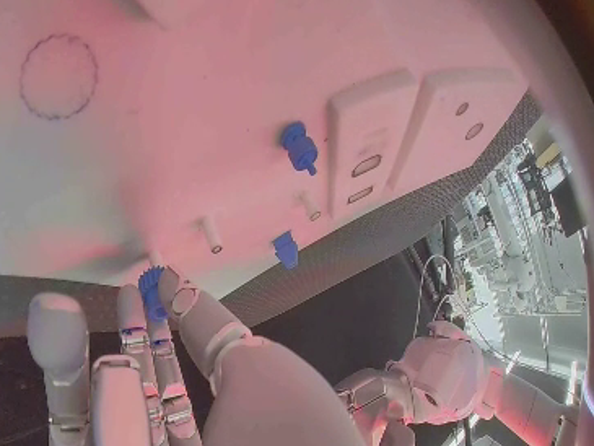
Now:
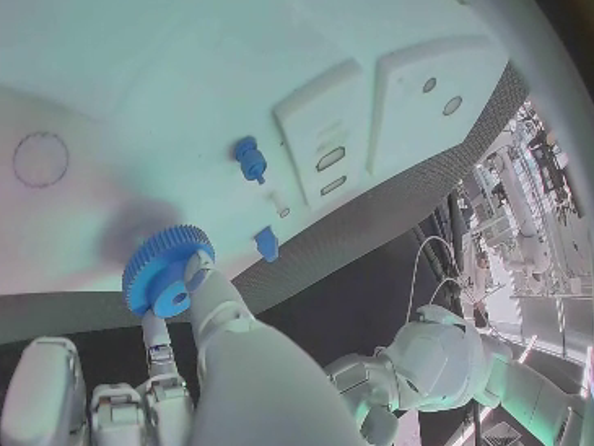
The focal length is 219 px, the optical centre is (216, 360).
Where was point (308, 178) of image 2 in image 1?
[342, 182]
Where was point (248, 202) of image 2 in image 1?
[277, 200]
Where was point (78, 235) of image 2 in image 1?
[87, 203]
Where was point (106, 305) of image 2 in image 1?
[105, 302]
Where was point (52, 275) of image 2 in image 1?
[47, 256]
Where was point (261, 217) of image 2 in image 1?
[284, 220]
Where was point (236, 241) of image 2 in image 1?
[254, 244]
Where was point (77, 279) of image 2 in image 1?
[76, 264]
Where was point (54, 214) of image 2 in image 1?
[61, 165]
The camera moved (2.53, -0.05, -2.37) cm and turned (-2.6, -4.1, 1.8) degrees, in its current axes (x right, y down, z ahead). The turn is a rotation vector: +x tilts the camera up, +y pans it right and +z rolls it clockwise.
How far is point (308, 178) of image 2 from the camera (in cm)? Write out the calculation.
In image 1: (342, 182)
Lens distortion: too large to triangulate
Depth ≈ 13.3 cm
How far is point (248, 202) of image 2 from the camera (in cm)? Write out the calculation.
In image 1: (277, 200)
Lens distortion: too large to triangulate
Depth ≈ 15.2 cm
